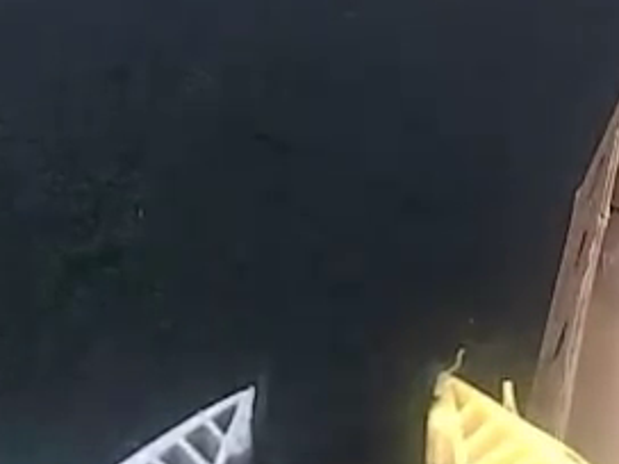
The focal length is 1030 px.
Checking: how far is the spot at (121, 171) from my camera right now in meters? A rough figure will do.
Answer:
0.31 m
What's the distance from my viewpoint to the spot at (201, 26) in meters? A rough figure will do.
Answer:
0.36 m
If I'm looking through this camera, how far away is the spot at (554, 96) in meters? A rough figure will do.
Answer:
0.36 m
distance from camera to the spot at (406, 396) in meters? A rough figure will do.
Answer:
0.26 m
Estimate the real-world distance between the spot at (201, 26) and the spot at (406, 396). Report lengths in meters. A rough figure will do.
Answer:
0.16 m
How far is the spot at (515, 212) beyond the spot at (281, 390) as seen from the camera in meters? A rough figure will do.
Answer:
0.06 m
